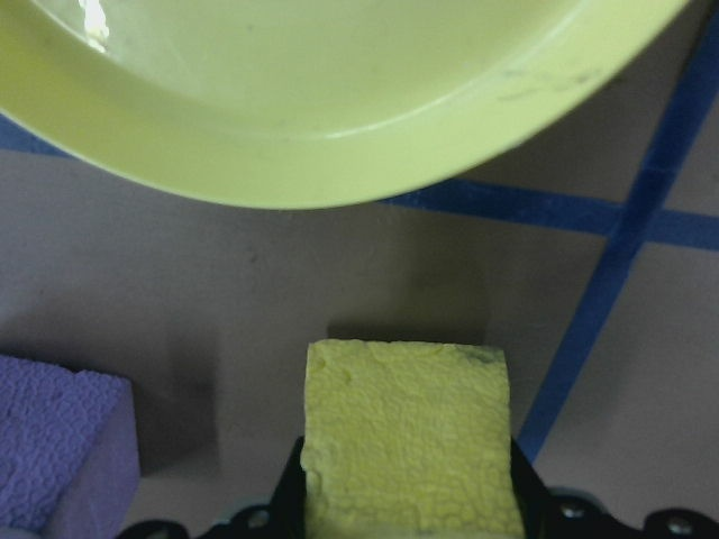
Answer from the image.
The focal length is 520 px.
The Euclidean distance from pixel (x=41, y=436) to the yellow block seen at (x=404, y=437) measures 0.118 m.
For pixel (x=130, y=28) versus pixel (x=41, y=436), closer to the camera is pixel (x=130, y=28).
A string stretched from pixel (x=651, y=87) to pixel (x=661, y=308) would measure 0.068 m.
In camera coordinates, pixel (x=290, y=92) has a depth of 0.124 m.
Depth-wise, of pixel (x=184, y=427) and pixel (x=556, y=152), the nearer is pixel (x=556, y=152).
